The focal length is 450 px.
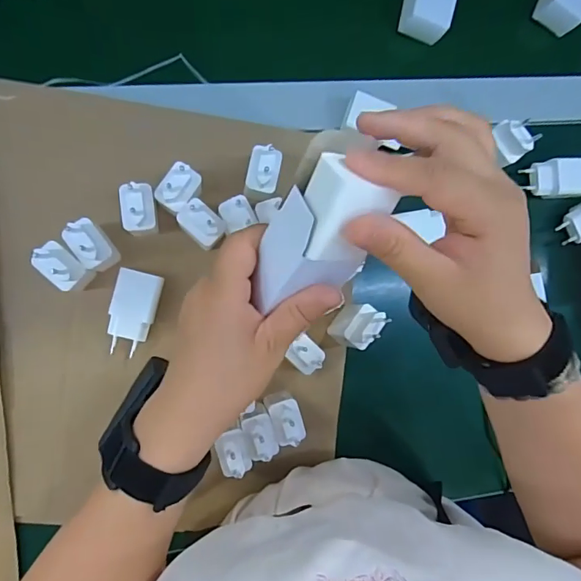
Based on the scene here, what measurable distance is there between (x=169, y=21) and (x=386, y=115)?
68.1 cm

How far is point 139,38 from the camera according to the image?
0.737 meters

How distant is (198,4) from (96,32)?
0.172 metres

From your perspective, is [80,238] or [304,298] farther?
[80,238]

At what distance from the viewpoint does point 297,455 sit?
455mm

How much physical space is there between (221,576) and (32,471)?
11.29 inches

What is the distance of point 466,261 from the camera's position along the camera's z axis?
8.23 inches

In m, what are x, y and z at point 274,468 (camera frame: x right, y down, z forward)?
(-0.016, 0.181, 0.451)

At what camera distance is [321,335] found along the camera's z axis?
462 millimetres

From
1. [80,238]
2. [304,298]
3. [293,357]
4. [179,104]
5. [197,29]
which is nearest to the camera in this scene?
[304,298]

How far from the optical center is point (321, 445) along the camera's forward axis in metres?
0.457

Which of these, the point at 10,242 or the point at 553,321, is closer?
the point at 553,321

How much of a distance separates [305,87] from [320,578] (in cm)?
43.1

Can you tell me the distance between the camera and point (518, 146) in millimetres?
454

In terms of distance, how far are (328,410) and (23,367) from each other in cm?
29.5

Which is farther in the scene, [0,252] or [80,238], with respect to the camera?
[0,252]

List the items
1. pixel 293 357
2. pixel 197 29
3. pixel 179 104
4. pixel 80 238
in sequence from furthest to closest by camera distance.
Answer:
pixel 197 29 > pixel 179 104 > pixel 293 357 > pixel 80 238

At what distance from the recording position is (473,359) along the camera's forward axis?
248mm

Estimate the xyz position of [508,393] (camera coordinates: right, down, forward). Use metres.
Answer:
(0.118, 0.057, 0.248)

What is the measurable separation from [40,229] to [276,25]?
1.880 feet

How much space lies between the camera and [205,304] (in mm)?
237

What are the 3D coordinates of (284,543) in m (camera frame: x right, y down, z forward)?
(-0.003, 0.138, 0.241)

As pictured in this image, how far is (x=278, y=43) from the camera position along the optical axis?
31.62 inches
